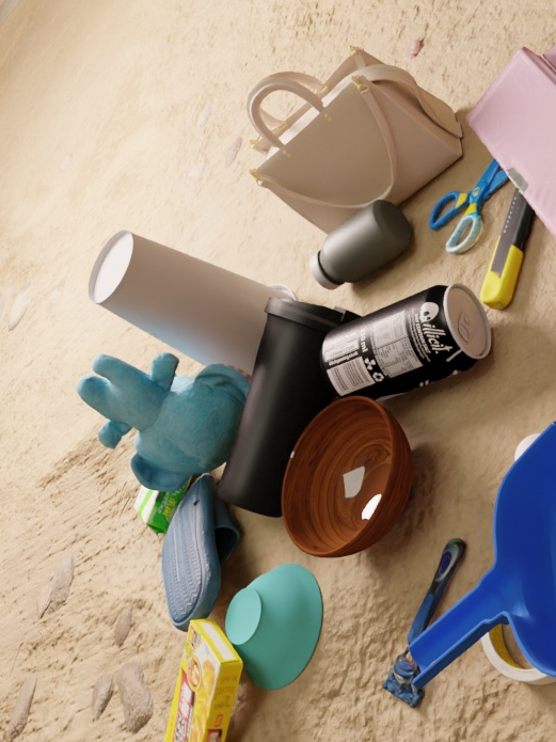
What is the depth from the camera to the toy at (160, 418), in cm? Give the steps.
Opposite edges: (76, 390), (249, 390)
Physical size parallel to the image plane ≈ 18.4 cm
Size in the image = 249 - 76 = 173 px
Focal length ≈ 980 px
Distance = focal length · physical size / size in the image = 980 · 18.4 / 173 = 104.2 cm
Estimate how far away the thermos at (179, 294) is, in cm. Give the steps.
Opposite edges: (91, 270), (262, 334)
Physical size parallel to the image plane ≈ 19.7 cm
Size in the image = √((262 - 91)² + (334 - 270)²) = 183 px
Distance = focal length · physical size / size in the image = 980 · 19.7 / 183 = 105.5 cm
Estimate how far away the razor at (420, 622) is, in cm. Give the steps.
Opposite edges: (466, 545), (398, 699)
Physical size parallel to the image plane ≈ 13.9 cm
Size in the image = √((466 - 398)² + (699 - 545)²) = 168 px
Distance = focal length · physical size / size in the image = 980 · 13.9 / 168 = 81.1 cm
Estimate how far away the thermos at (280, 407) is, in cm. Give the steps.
Opposite edges: (316, 304), (259, 515)
Physical size parallel to the image plane ≈ 22.1 cm
Size in the image = √((316 - 259)² + (515 - 304)²) = 219 px
Distance = focal length · physical size / size in the image = 980 · 22.1 / 219 = 98.9 cm
